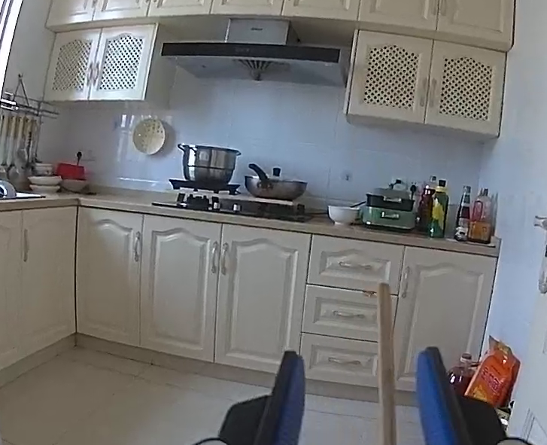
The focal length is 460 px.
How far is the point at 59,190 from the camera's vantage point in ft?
8.341

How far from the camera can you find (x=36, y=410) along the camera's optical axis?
1.574m

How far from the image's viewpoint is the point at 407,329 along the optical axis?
6.327ft

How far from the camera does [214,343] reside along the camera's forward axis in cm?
214.2

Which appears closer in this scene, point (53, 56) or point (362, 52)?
point (362, 52)

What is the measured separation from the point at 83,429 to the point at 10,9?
221.2 cm

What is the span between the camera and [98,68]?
8.086 ft

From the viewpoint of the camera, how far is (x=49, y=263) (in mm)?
2035

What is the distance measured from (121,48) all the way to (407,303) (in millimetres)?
2045

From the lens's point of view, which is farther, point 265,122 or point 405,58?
point 265,122

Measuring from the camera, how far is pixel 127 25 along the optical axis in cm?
239.6

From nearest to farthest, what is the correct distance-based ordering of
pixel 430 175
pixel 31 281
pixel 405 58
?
pixel 31 281 < pixel 405 58 < pixel 430 175

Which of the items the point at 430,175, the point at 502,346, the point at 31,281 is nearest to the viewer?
the point at 502,346

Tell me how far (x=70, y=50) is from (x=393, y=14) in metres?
1.877

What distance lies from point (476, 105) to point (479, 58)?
0.246m

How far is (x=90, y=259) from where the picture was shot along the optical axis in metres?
2.235

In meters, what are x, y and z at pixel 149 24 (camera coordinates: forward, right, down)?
(2.366, -0.728, -1.095)

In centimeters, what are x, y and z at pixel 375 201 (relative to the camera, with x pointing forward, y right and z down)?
(207.2, 46.0, -9.7)

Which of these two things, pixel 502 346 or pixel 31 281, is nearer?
pixel 502 346

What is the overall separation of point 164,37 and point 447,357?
2.217 m

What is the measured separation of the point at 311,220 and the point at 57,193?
5.014 ft

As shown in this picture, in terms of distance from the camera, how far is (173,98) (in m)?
2.623

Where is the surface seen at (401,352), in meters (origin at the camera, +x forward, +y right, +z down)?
(1.942, 0.558, 0.579)
